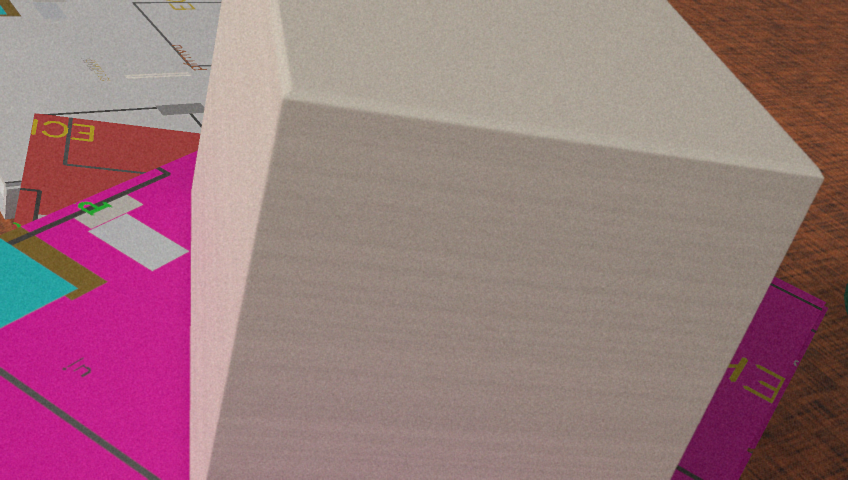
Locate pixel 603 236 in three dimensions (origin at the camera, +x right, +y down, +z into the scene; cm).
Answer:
(2.0, 0.0, 11.9)

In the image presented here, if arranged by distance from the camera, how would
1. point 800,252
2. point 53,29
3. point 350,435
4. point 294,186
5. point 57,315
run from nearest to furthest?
point 294,186
point 350,435
point 57,315
point 53,29
point 800,252

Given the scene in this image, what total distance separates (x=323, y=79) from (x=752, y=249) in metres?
0.05

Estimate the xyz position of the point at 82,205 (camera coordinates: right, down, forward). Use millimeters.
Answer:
(-62, -6, 198)

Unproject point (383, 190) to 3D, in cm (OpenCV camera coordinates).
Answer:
(-0.4, -0.5, 11.1)

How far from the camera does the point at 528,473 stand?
13.8 centimetres

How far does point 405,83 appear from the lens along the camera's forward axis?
0.363 feet

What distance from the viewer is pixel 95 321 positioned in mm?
172

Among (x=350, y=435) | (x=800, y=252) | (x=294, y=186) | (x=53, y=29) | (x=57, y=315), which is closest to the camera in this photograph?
(x=294, y=186)

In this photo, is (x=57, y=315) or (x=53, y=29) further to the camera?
(x=53, y=29)

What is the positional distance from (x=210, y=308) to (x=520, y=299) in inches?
1.86

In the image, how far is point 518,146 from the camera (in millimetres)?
110

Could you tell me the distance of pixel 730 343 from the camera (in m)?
0.13

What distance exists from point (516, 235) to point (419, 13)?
3.0 centimetres

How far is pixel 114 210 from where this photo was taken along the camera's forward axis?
0.652ft

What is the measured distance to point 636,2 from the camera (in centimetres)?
15.3

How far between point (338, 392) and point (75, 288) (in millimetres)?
71

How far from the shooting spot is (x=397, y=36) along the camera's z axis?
12.1 centimetres

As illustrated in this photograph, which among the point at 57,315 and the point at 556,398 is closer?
the point at 556,398

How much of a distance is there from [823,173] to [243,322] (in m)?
0.34

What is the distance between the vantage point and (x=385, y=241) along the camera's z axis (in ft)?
0.38

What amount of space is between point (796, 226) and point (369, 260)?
0.05 metres
